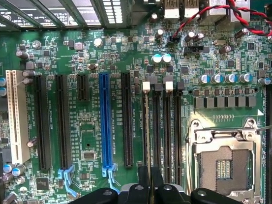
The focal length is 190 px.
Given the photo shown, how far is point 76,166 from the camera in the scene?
0.632 ft

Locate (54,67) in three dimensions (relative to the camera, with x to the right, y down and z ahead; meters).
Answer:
(-0.079, -0.033, 0.185)

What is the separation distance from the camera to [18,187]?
0.192m

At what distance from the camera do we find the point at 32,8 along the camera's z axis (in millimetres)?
181

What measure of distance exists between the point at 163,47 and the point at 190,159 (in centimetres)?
11.3

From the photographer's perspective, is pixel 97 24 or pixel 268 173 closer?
pixel 97 24

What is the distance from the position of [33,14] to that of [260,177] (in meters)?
0.277

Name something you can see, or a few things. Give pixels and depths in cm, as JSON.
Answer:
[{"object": "ram", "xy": [146, 126], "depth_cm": 18.9}, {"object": "bare processor socket", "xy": [223, 168], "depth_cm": 19.5}, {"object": "white end clip", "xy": [146, 85], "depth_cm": 17.1}]

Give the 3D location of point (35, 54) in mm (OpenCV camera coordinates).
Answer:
(-96, -46, 183)

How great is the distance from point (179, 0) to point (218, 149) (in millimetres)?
146

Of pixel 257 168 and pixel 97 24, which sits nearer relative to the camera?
pixel 97 24

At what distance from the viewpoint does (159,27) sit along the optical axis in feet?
0.609

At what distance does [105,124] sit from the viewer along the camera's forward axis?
18.3cm

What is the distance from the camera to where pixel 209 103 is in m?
0.187

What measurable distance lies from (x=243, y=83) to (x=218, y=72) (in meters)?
0.027

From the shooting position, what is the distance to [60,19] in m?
0.183

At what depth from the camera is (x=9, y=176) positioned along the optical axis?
183 millimetres
